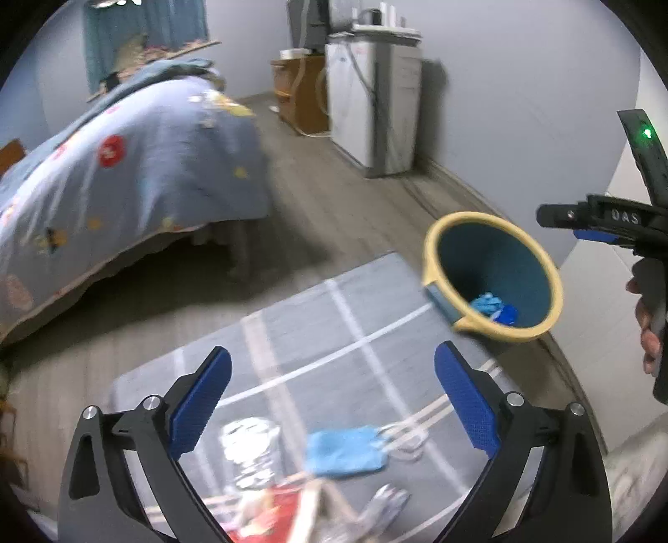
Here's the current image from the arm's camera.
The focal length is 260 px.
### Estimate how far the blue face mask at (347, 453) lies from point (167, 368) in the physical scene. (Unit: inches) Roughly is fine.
11 inches

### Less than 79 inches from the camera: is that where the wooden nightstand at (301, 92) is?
yep

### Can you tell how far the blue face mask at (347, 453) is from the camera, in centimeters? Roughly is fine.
22 centimeters

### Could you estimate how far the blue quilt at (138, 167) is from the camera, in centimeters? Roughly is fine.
40 centimeters

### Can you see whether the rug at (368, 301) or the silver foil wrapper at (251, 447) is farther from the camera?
the rug

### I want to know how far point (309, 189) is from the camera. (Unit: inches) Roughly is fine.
38 inches

